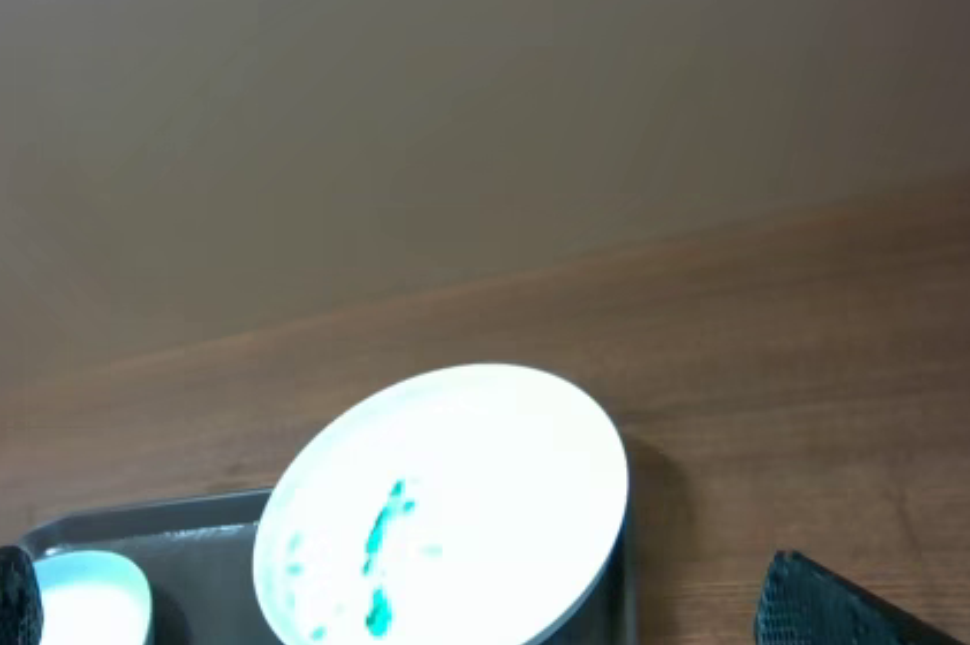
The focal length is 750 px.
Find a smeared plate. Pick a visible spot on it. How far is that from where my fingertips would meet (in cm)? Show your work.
Where the fingertips would meet: at (397, 585), depth: about 9.5 cm
Smeared plate: at (443, 512), depth: about 36.8 cm
Forward = object depth - fingertip depth = 36.8 - 9.5 = 27.3 cm
Right of the fingertips: about 2.2 cm
Down from the fingertips: about 6.5 cm
Distance = sqrt(forward^2 + right^2 + down^2) = sqrt(27.3^2 + 2.2^2 + 6.5^2) = 28.1 cm
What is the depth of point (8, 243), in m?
0.733
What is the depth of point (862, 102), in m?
0.513
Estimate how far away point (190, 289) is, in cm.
71.3
